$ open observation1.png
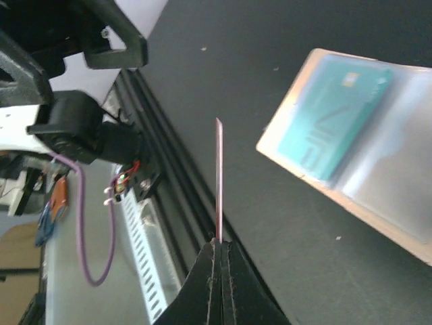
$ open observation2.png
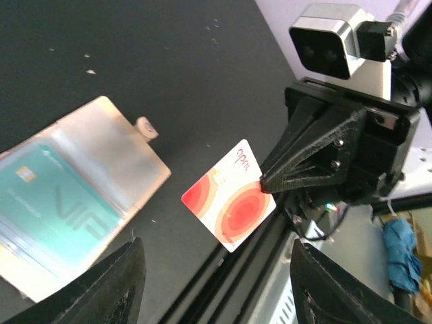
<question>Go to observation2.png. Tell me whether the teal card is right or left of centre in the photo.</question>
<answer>Left</answer>
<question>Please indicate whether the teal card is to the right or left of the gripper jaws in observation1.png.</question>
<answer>Right</answer>
